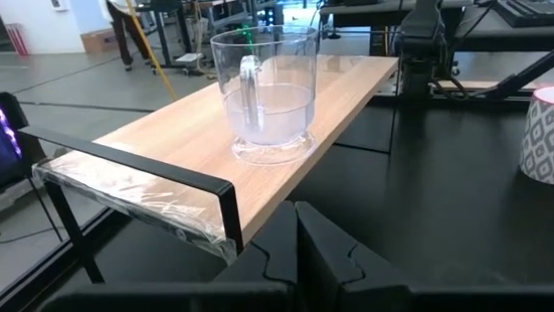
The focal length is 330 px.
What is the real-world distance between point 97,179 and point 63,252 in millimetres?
193

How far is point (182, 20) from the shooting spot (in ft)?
14.263

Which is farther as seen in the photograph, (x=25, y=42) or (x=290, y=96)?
(x=25, y=42)

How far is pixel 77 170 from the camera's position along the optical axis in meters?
0.245

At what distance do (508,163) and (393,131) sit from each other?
0.177 m

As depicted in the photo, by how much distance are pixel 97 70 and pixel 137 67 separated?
62.3 cm

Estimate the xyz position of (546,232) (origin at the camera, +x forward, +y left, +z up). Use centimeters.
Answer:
(35.0, -28.5, -8.1)

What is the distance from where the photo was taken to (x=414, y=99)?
2.255 ft

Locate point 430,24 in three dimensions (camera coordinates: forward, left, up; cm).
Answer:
(61.5, -28.5, 24.3)

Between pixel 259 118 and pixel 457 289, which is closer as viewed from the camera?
pixel 457 289

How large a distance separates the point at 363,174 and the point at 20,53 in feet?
23.636

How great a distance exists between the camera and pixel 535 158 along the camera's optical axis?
42.0cm

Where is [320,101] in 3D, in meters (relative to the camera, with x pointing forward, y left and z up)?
(0.346, -0.045, 0.058)

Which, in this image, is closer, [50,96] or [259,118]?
[259,118]

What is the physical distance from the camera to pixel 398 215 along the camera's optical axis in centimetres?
39.4

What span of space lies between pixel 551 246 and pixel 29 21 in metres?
6.945

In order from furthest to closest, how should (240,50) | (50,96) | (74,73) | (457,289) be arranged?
1. (74,73)
2. (50,96)
3. (240,50)
4. (457,289)

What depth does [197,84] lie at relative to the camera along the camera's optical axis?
381.9 cm

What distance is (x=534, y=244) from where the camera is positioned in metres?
0.339

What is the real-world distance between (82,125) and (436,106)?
3132 millimetres

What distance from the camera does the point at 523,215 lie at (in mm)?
375

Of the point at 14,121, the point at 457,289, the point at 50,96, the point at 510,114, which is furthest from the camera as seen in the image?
the point at 50,96

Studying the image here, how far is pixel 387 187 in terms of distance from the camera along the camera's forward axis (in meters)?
0.445
